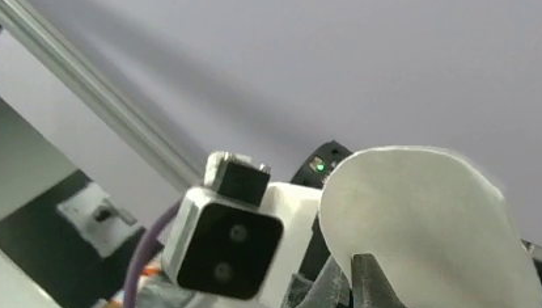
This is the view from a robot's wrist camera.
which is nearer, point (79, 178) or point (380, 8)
Point (380, 8)
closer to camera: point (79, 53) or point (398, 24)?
Point (398, 24)
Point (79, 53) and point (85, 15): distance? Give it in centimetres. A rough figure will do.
Approximately 5 centimetres
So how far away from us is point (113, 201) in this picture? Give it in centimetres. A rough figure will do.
Approximately 111 centimetres
